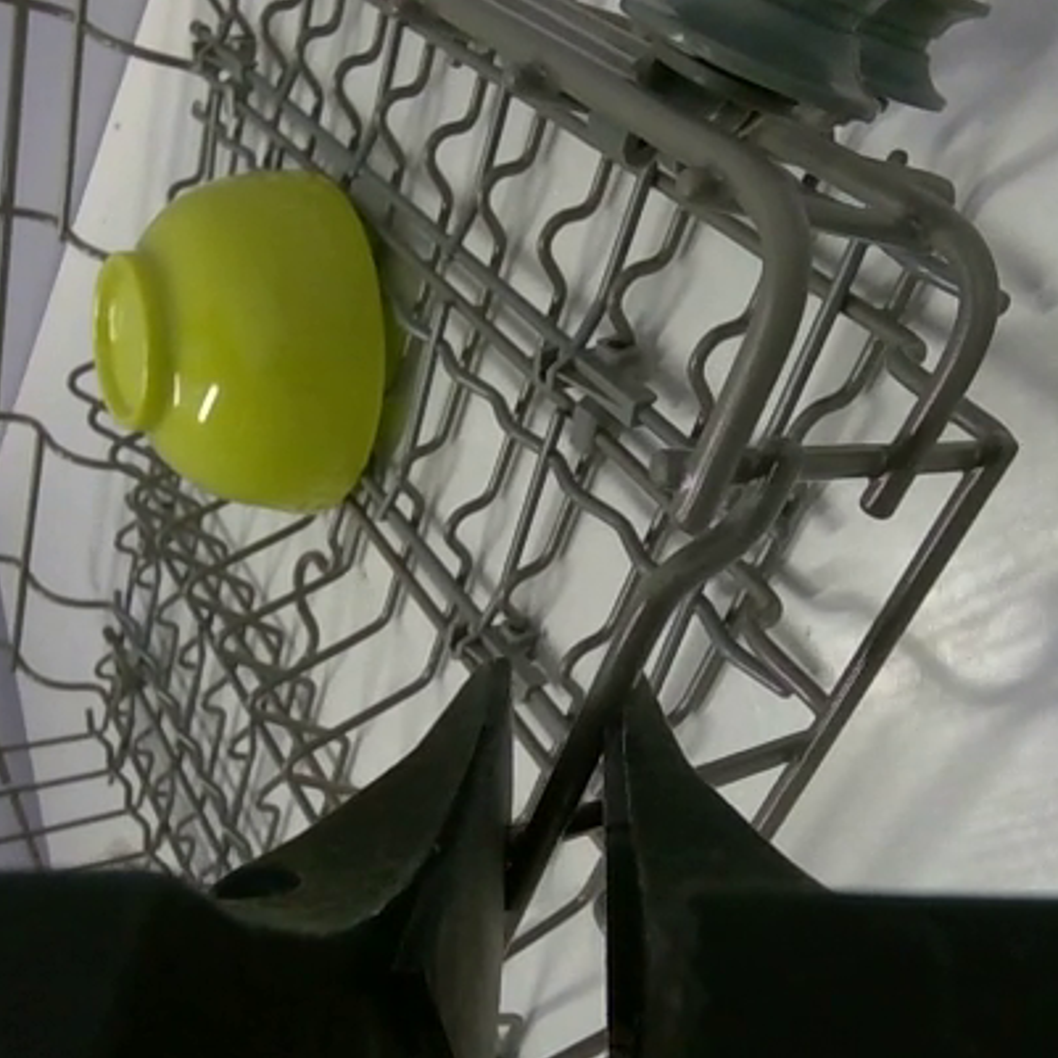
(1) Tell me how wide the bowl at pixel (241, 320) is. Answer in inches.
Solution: 3.4 inches
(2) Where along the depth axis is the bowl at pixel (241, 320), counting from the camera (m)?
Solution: 0.281 meters
